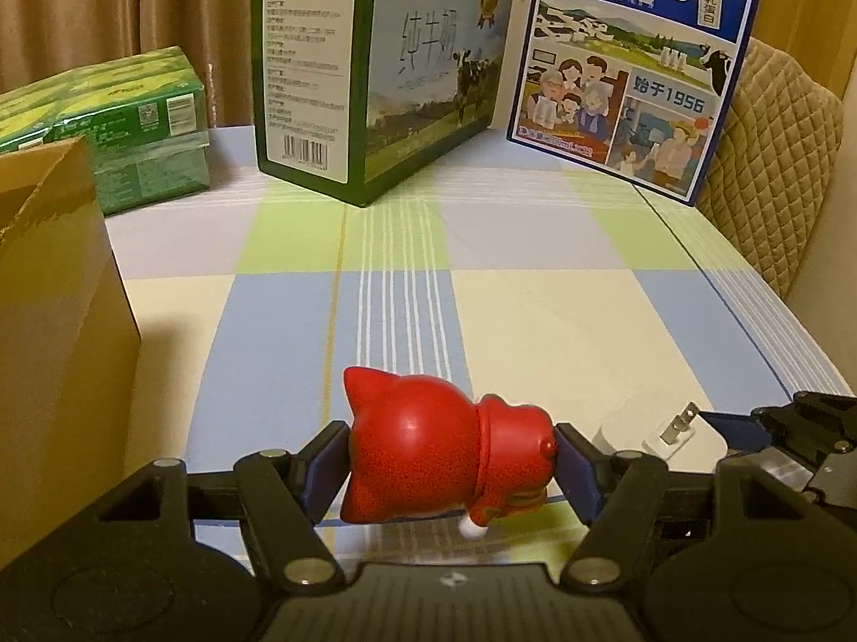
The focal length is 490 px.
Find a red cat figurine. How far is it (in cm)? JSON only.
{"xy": [427, 450], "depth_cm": 12.7}
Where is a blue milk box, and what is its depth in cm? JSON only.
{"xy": [641, 14], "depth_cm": 39.0}
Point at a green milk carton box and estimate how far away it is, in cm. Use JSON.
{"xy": [376, 52], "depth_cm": 30.7}
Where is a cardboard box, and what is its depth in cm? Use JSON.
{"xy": [39, 326], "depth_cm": 12.2}
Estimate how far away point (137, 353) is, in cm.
23.4
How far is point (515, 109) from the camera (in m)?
0.515
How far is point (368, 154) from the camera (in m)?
0.359
